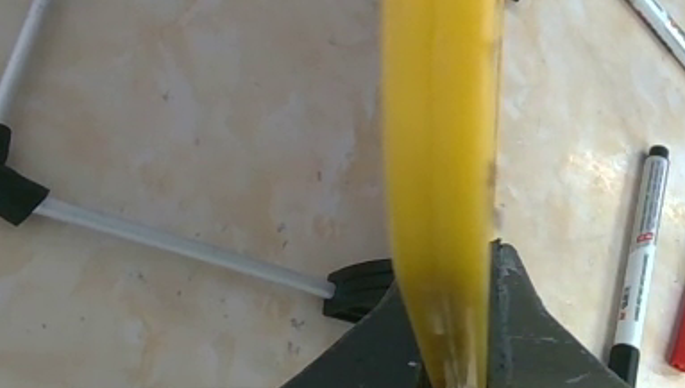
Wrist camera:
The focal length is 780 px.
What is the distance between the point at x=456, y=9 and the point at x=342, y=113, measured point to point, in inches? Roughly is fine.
Around 8 in.
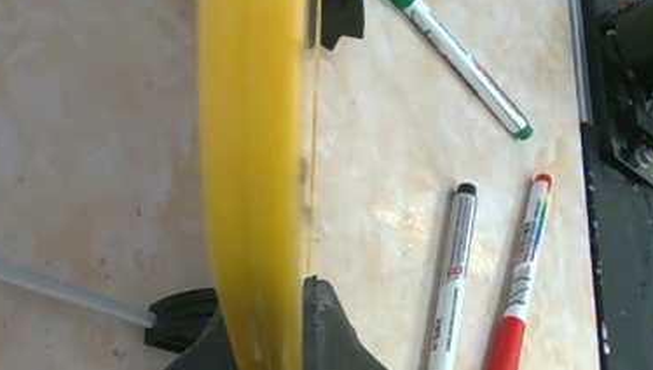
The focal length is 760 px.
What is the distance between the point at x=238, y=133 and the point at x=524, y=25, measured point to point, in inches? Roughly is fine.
Around 17 in.
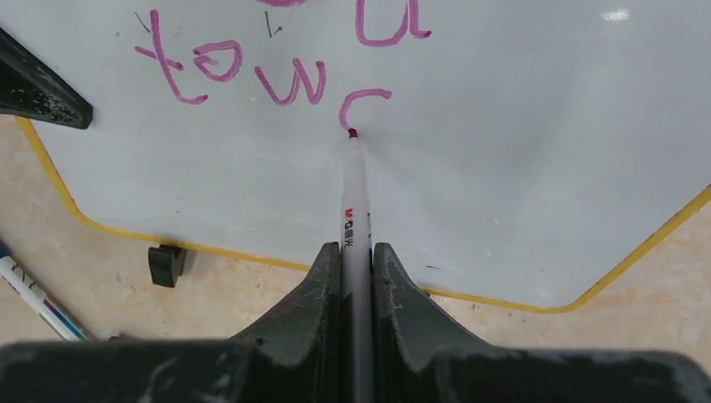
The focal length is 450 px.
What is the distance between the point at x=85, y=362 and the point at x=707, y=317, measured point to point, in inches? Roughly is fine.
Around 15 in.
